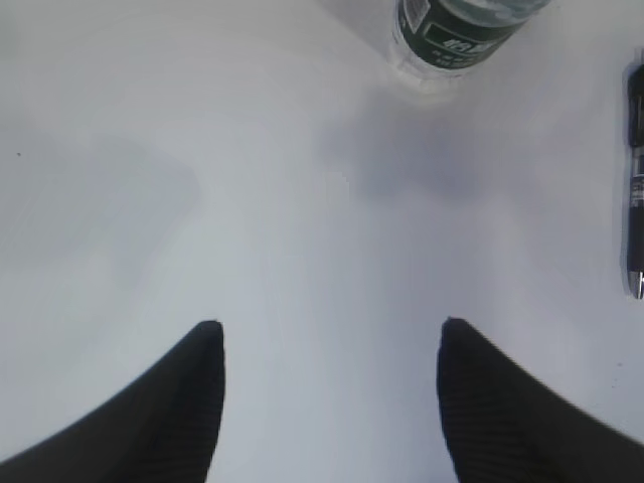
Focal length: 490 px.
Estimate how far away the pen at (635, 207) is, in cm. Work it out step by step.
Actual size ≈ 12.8 cm
Edges: (635, 70), (635, 296)
Apparent size = 296 - 70 = 226 px
Depth = focal length * actual size / apparent size = 490 * 12.8 / 226 = 27.8 cm
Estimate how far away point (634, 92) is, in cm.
28.2
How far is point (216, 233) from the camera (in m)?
0.270
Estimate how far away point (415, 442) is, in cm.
27.6
